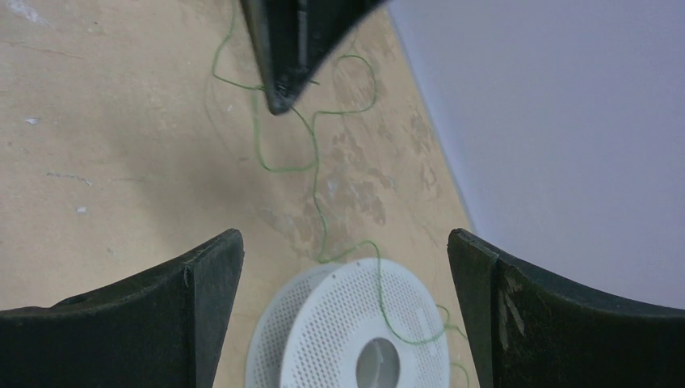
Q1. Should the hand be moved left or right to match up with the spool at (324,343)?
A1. Left, as far as I can tell.

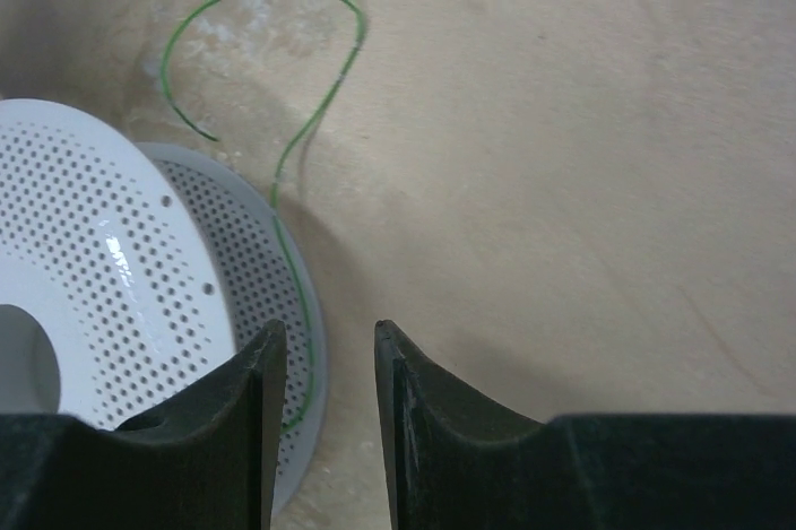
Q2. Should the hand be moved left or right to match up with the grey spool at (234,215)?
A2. Left, as far as I can tell.

